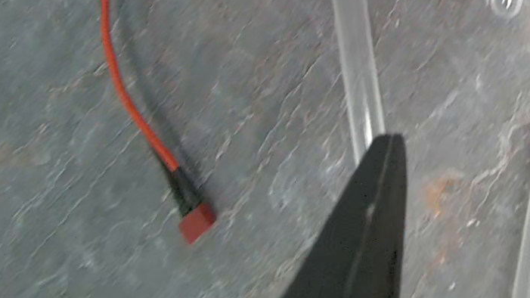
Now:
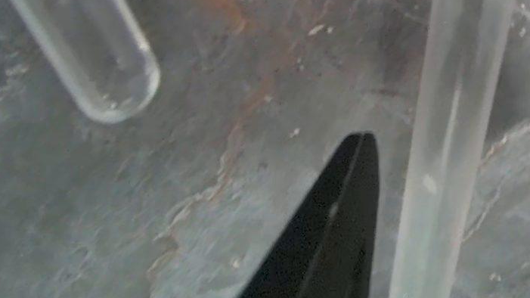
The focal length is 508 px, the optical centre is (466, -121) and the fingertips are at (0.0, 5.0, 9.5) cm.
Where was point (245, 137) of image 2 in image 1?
[426, 284]
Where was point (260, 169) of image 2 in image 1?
out of view
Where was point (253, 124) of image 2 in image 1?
[432, 276]
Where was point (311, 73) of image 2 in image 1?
[465, 249]
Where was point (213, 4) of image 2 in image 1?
[427, 198]
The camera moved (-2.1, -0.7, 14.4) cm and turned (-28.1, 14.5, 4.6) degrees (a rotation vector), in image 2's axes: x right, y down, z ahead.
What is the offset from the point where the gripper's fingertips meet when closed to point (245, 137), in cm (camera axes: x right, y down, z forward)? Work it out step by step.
Match in image 1: (426, 284)
Lens distortion: small, but non-square pixels can throw off triangulation
Depth by eye ≈ 11.1 cm
Right of the camera ≈ -4.8 cm
Down from the camera ≈ 5.3 cm
From the fingertips = (right, down, depth) - fingertips = (-4.8, 5.3, 11.1) - (0.0, 5.0, 9.5) = (-4.8, 0.3, 1.6) cm
Between the fingers? maybe
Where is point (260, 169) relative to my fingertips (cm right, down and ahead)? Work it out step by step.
Match in image 1: out of view, so can't triangulate
Depth by eye ≈ 11.4 cm
Right of the camera ≈ -4.6 cm
Down from the camera ≈ 6.1 cm
From the fingertips = (right, down, depth) - fingertips = (-4.6, 6.1, 11.4) - (0.0, 5.0, 9.5) = (-4.6, 1.1, 1.9) cm
Between the fingers? maybe
